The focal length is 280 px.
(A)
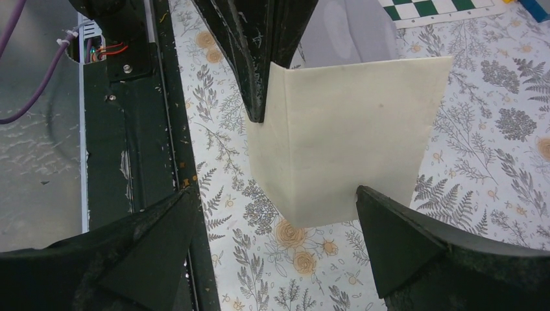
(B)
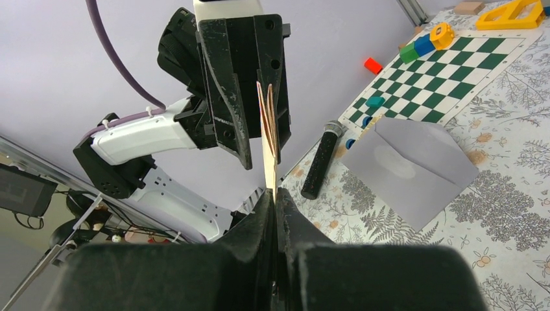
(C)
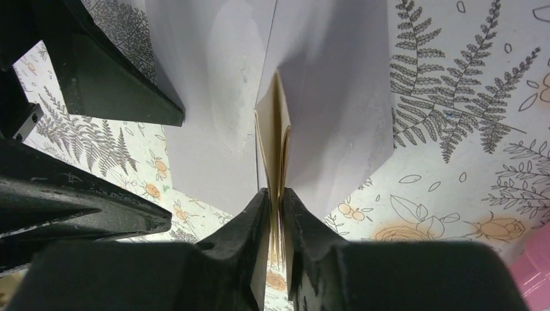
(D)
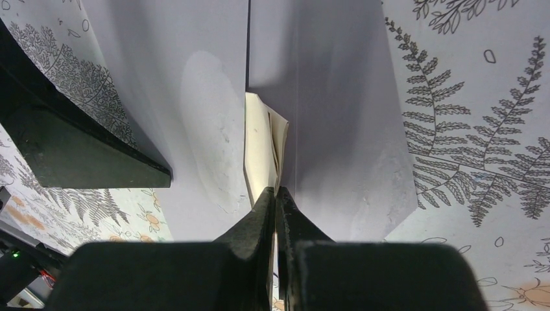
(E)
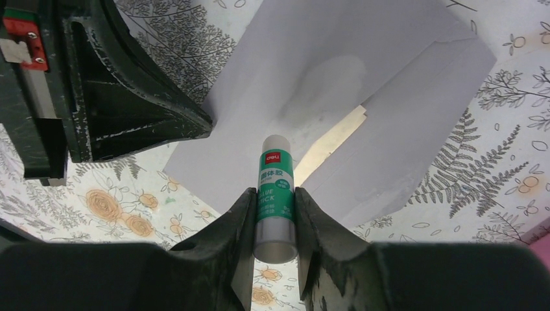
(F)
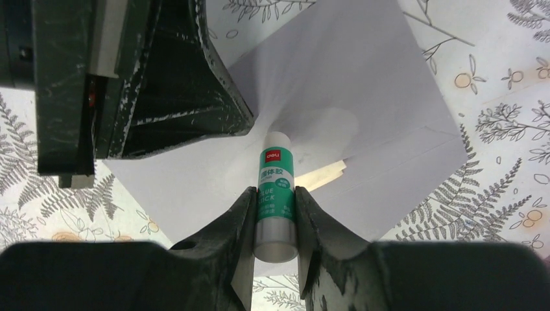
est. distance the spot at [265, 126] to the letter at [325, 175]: 5cm
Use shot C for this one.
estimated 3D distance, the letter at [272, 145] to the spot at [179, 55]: 11cm
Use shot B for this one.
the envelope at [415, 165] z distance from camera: 48cm
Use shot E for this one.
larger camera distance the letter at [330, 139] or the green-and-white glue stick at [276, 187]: The letter
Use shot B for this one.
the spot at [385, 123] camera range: 57cm
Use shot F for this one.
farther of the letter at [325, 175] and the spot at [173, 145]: The letter at [325, 175]
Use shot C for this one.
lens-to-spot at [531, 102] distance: 12cm
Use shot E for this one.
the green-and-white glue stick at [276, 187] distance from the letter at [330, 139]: 8cm
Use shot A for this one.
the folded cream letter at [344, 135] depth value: 13cm
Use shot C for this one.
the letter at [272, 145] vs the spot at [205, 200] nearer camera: The letter at [272, 145]
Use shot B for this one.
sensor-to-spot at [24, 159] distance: 73cm
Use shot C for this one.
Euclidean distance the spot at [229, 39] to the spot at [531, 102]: 15cm
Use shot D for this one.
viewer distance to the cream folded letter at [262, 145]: 14cm
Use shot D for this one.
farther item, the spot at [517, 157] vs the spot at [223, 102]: The spot at [223, 102]
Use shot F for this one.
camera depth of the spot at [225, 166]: 20cm
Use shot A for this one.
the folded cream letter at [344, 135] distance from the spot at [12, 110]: 55cm
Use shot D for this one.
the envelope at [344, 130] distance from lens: 12cm
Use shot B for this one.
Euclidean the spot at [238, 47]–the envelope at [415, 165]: 39cm
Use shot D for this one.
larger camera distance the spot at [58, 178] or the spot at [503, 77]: The spot at [58, 178]
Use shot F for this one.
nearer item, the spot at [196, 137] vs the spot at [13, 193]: The spot at [196, 137]
